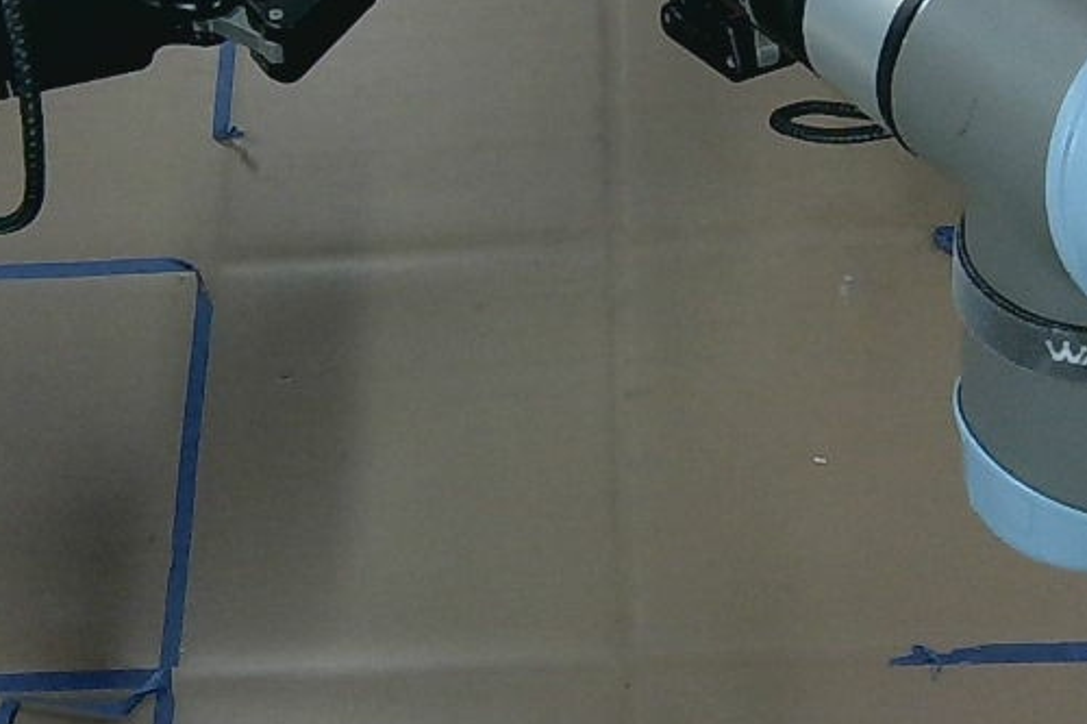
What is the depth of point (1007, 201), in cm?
39.9
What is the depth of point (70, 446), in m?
0.860
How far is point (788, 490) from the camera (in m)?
0.822
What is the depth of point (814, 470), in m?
0.825
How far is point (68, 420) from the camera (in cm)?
86.4
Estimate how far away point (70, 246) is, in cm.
90.5
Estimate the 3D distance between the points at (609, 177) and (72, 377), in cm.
33.2
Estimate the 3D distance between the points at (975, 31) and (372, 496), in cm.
51.4
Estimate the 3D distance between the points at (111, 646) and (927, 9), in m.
0.584
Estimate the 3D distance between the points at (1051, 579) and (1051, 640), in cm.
3.2
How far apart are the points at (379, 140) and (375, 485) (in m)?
0.219
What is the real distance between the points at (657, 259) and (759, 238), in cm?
6.1
